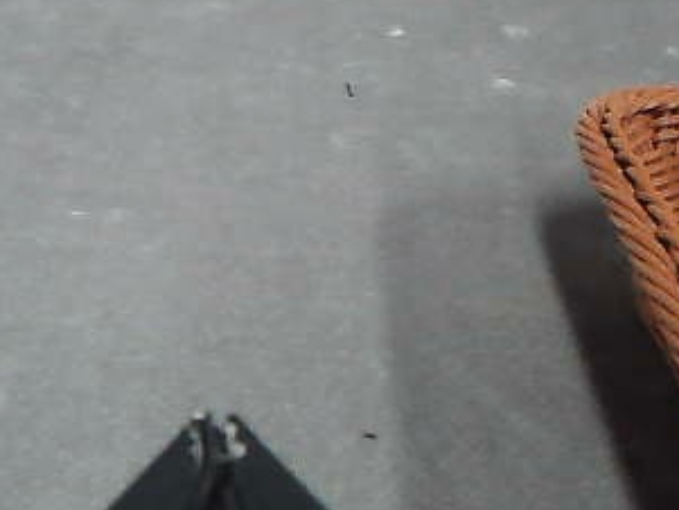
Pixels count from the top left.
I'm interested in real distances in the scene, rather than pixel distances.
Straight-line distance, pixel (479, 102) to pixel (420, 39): 8.2 centimeters.
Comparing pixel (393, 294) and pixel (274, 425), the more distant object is pixel (393, 294).
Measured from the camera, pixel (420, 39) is 56.5 centimeters away.
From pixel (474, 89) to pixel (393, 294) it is 18.1 centimeters.
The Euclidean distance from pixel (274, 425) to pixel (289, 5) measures 35.9 centimeters.
